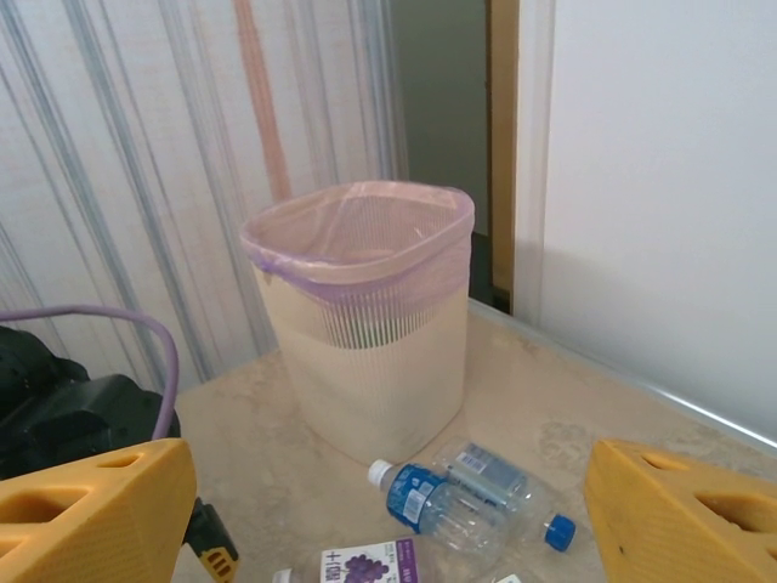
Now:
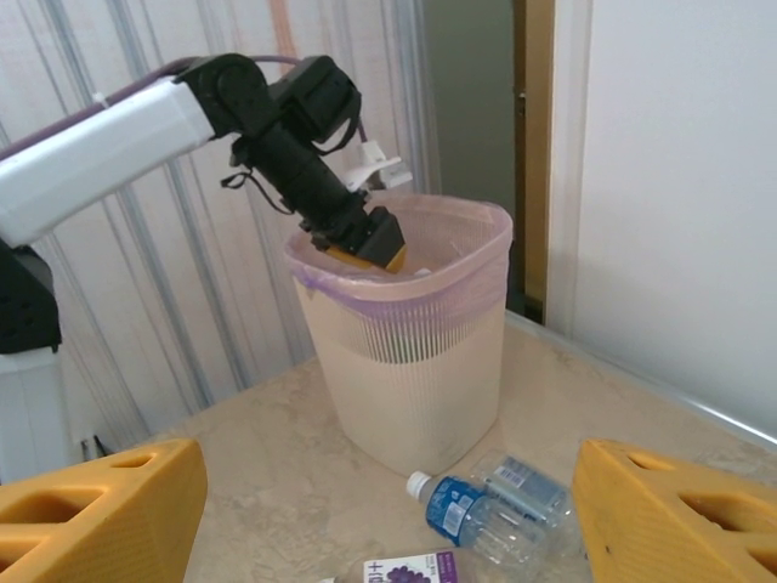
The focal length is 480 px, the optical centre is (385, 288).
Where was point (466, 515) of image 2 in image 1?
[427, 502]
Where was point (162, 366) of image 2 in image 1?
[119, 358]
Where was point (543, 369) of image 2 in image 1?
[508, 358]
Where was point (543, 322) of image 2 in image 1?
[510, 312]
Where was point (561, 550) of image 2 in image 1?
[521, 535]
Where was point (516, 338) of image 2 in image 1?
[482, 327]
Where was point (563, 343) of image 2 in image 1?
[529, 332]
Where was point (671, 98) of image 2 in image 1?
[632, 87]
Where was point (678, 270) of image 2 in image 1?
[639, 258]
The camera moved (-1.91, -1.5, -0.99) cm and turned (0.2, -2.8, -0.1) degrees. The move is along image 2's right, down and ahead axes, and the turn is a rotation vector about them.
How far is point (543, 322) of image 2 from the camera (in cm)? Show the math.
Same point in image 1: (510, 312)
Lens distortion: small
Corrected for the turn = (510, 312) rotated by (-0.2, 2.8, 0.1) degrees = (535, 314)
Shift in x = 535 - 543 = -8 px, too small to triangulate
Depth ≈ 99.0 cm
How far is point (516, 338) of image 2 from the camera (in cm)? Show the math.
Same point in image 1: (482, 327)
Lens distortion: small
Corrected for the turn = (482, 327) rotated by (-0.2, 2.8, 0.1) degrees = (507, 329)
Shift in x = 507 - 516 = -9 px, too small to triangulate
Depth ≈ 87.2 cm
